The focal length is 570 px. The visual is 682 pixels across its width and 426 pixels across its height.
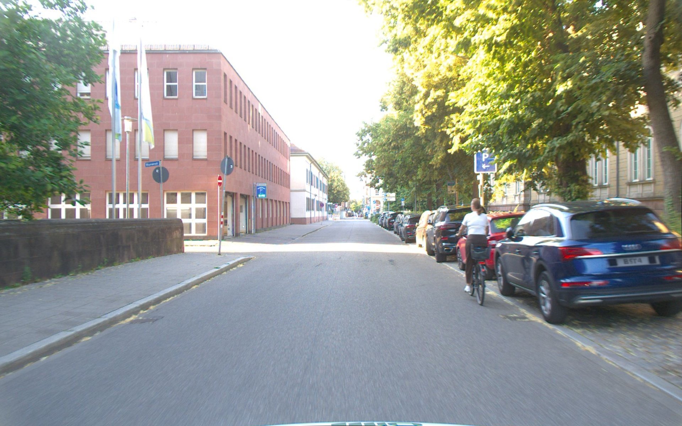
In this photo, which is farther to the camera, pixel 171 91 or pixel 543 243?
pixel 171 91

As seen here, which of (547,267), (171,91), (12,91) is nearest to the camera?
(547,267)

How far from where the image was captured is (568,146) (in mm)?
17052

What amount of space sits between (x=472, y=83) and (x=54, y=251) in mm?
13815

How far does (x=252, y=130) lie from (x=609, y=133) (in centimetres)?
2600

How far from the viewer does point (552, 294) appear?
8290mm

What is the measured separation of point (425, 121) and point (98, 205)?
17.5 metres

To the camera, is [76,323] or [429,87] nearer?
[76,323]

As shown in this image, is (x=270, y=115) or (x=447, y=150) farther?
(x=270, y=115)

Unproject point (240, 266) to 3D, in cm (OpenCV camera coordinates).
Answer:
(-321, 165, 1739)

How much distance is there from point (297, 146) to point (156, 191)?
1680 inches

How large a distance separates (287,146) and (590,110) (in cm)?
4871

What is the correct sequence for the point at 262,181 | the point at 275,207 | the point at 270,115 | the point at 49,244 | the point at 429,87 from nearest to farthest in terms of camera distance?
the point at 49,244, the point at 429,87, the point at 262,181, the point at 270,115, the point at 275,207

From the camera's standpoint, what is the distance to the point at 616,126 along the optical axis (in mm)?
16724

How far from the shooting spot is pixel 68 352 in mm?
7065

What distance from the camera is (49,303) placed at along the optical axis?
9.33 meters

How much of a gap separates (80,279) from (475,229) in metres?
8.17

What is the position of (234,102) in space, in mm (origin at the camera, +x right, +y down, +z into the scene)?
(-6460, -5910, 33028)

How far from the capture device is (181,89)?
97.5ft

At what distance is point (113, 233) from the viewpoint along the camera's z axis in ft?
48.7

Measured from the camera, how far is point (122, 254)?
15290 mm

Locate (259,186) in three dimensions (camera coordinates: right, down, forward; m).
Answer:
(-5.90, -1.46, 38.93)

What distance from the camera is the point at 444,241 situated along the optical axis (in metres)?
18.0
